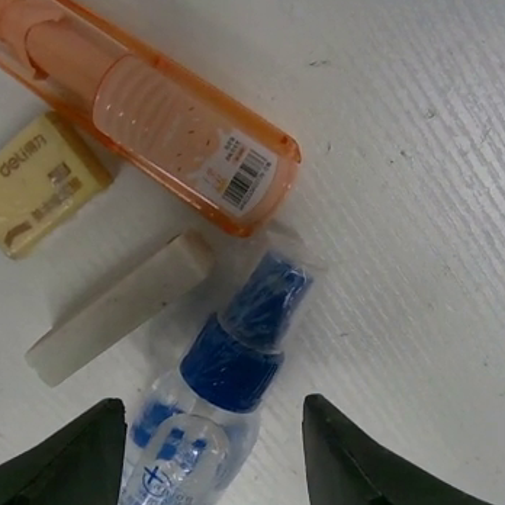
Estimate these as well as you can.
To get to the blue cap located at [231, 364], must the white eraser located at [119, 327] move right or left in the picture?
right
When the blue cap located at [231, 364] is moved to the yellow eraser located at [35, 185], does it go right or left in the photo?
left
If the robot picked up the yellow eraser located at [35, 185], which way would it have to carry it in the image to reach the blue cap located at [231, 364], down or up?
down
